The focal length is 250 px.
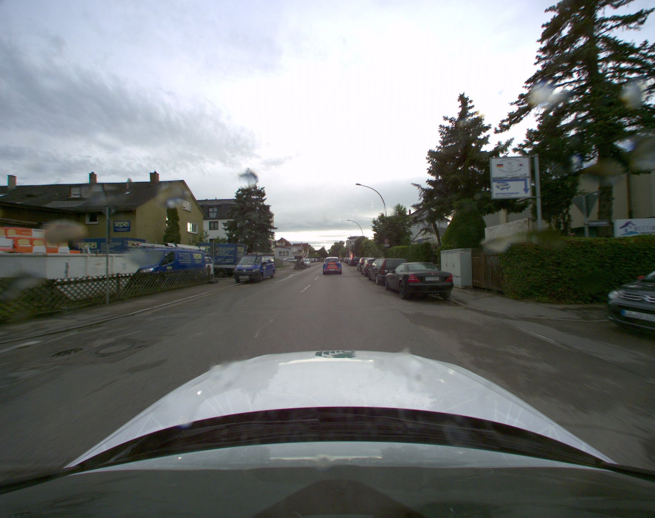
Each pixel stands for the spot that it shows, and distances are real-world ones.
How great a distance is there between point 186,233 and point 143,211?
6939 millimetres

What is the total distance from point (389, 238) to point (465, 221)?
16087 mm

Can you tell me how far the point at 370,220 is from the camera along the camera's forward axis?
29580 millimetres

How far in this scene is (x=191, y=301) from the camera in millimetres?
9594

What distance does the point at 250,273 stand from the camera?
16980 mm

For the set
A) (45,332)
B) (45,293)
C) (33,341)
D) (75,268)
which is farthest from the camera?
(75,268)

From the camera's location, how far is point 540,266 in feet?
23.8

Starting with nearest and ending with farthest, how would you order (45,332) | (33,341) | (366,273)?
(33,341), (45,332), (366,273)

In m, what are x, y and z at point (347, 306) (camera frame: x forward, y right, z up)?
(7.30, 0.46, -1.44)

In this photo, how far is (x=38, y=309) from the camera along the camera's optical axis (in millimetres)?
7483

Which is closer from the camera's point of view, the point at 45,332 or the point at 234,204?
the point at 45,332

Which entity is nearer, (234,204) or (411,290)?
(411,290)

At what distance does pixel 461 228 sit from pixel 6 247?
23.1 metres

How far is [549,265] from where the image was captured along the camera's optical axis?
7.09 m

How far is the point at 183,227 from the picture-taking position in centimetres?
2943

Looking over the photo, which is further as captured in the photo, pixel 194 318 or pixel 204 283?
pixel 204 283

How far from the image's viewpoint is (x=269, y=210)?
32.0 m

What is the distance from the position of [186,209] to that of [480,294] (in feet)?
106

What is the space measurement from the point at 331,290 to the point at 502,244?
665 centimetres

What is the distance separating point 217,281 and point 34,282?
904cm

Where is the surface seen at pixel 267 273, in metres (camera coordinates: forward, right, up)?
(19.42, -5.11, -1.23)

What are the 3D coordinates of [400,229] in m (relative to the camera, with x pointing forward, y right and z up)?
(27.85, 7.80, 3.18)

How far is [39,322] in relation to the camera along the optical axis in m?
6.85
